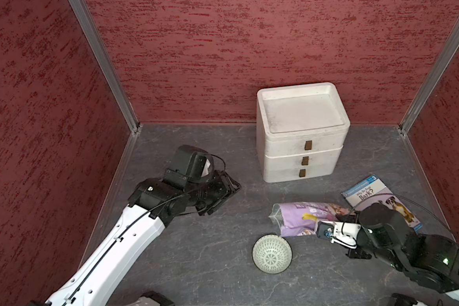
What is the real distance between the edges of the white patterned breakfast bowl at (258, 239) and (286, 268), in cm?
11.6
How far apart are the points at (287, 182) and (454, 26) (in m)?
0.753
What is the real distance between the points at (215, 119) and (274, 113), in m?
0.405
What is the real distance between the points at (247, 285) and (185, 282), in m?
0.181
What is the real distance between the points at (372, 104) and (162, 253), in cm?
97.6
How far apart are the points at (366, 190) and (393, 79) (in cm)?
44.2
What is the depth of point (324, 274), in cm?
84.6
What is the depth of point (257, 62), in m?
1.032
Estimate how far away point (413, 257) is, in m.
0.497
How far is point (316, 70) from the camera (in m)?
1.058
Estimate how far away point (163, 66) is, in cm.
104.2
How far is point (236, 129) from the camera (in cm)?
122.1
